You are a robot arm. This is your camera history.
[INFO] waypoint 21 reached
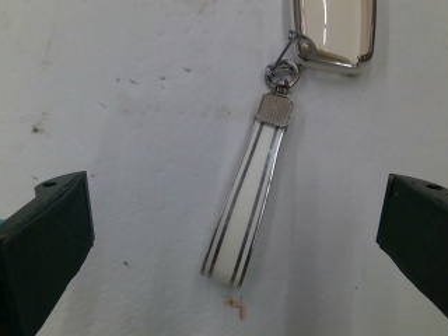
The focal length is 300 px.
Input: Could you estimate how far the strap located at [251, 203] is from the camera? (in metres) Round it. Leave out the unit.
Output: 0.14
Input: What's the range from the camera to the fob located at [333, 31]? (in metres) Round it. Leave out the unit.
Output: 0.16
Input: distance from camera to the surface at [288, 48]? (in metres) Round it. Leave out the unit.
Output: 0.17
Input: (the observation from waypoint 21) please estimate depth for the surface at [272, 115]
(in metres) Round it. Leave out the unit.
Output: 0.16
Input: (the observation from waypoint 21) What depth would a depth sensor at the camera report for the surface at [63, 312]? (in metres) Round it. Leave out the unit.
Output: 0.14
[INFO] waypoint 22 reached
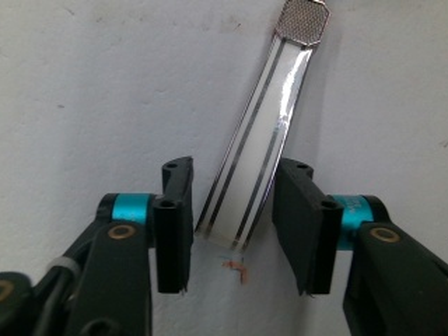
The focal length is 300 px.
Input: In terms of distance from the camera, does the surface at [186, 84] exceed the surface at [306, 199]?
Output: yes
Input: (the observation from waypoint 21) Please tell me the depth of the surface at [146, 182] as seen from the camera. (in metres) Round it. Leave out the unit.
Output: 0.15
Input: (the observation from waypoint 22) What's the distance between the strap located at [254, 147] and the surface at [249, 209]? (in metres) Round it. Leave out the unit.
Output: 0.02
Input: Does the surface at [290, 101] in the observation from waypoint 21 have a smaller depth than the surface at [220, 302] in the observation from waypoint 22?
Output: no
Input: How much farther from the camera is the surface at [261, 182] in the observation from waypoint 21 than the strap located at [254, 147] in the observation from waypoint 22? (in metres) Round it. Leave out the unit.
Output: 0.03
